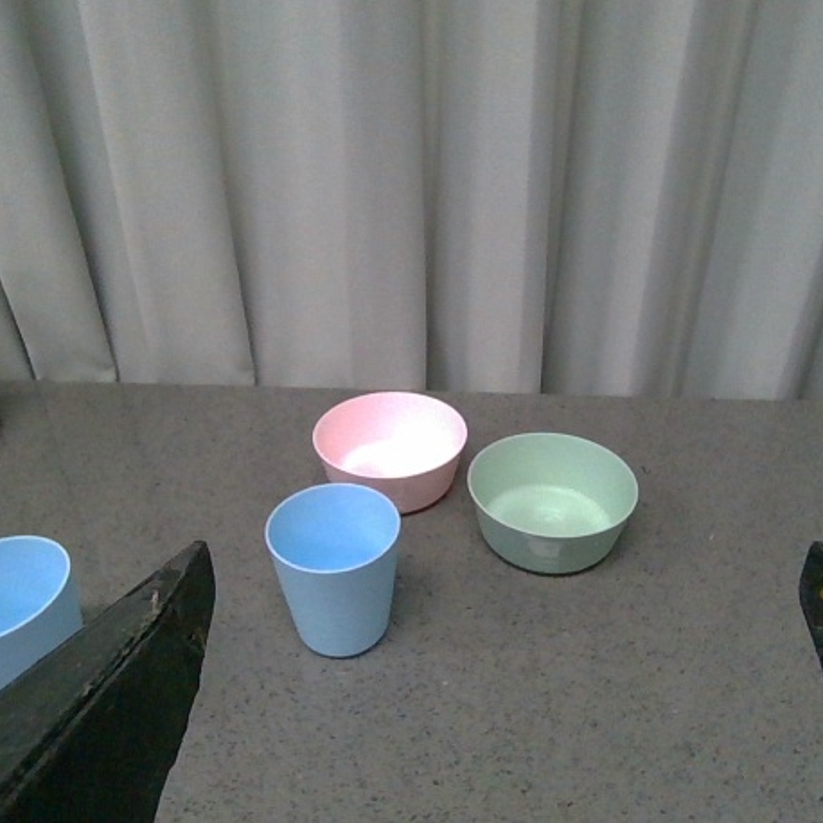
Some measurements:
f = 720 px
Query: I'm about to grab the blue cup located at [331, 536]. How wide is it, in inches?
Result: I'd put it at 2.5 inches.
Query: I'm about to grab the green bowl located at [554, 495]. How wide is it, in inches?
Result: I'd put it at 4.5 inches.
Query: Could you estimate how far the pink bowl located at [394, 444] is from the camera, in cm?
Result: The camera is 60.9 centimetres from the pink bowl located at [394, 444].
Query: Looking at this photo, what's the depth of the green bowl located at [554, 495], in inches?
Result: 21.7 inches from the camera.
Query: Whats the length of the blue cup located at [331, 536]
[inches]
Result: around 4.0 inches
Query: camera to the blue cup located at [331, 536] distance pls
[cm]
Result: 45.3 centimetres, roughly.
